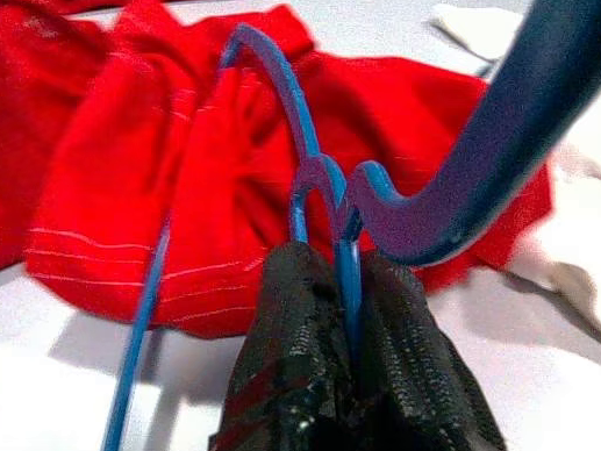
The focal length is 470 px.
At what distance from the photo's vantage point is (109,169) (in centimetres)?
16.7

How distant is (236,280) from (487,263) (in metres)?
0.111

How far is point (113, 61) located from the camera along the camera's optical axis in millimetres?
177

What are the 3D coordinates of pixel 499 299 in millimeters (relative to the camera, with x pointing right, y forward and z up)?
(76, 182, -28)

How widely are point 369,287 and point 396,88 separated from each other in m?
0.089

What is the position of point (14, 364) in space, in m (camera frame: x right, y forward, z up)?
(-0.087, 0.144, -0.042)

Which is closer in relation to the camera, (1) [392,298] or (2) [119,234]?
(1) [392,298]

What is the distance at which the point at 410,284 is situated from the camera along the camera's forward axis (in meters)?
0.076

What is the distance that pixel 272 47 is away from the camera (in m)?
0.165

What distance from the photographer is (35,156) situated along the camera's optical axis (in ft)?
0.582

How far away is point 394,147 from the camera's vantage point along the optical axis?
134 mm

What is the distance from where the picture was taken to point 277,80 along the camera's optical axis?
154mm

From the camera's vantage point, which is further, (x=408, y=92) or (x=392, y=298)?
(x=408, y=92)

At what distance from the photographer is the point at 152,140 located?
0.595 ft

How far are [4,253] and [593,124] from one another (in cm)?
27.2

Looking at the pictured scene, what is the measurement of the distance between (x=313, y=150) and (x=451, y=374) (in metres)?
0.073

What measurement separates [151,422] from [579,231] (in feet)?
0.556

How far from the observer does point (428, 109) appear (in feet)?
0.480

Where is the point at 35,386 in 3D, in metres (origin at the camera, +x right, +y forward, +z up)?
(-0.078, 0.140, -0.047)

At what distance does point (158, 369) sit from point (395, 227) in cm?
11.3

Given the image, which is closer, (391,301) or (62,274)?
(391,301)
